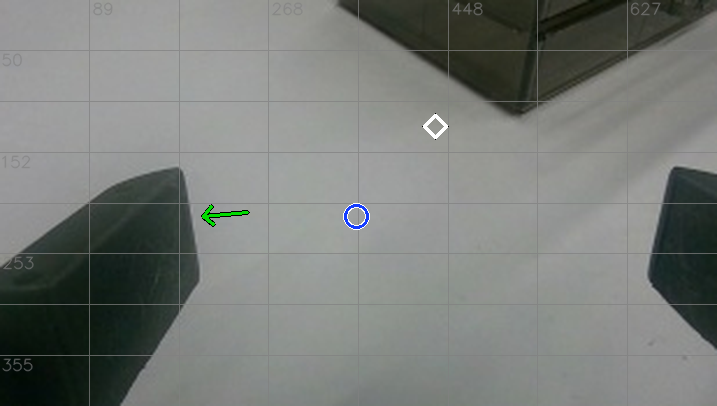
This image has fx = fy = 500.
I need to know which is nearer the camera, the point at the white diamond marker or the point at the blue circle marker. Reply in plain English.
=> Of the point at the white diamond marker and the point at the blue circle marker, the shallower in depth is the point at the blue circle marker.
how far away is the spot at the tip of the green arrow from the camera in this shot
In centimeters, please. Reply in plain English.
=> The spot at the tip of the green arrow appears at a camera distance of 16.3 centimeters.
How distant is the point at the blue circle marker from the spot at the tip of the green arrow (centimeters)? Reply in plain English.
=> Taking depth into account, the spot at the tip of the green arrow and the point at the blue circle marker are 4.9 centimeters apart.
